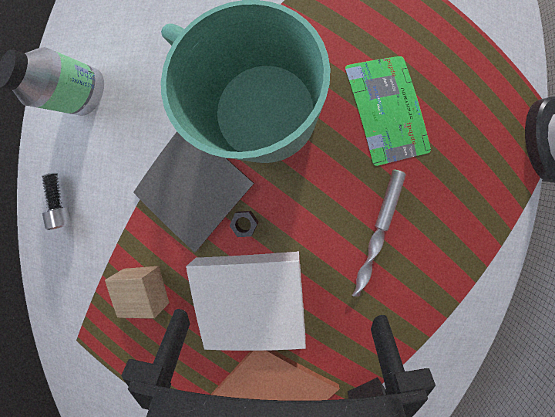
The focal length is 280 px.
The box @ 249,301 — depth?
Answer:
The box @ 249,301 appears at a camera distance of 0.214 metres.
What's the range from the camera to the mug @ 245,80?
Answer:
The depth at the mug @ 245,80 is 0.211 metres.
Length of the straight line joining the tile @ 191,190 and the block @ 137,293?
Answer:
The tile @ 191,190 and the block @ 137,293 sit about 0.099 metres from each other.
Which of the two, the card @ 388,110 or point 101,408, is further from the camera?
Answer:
Given the card @ 388,110 and point 101,408, the farther one from the lens is point 101,408.
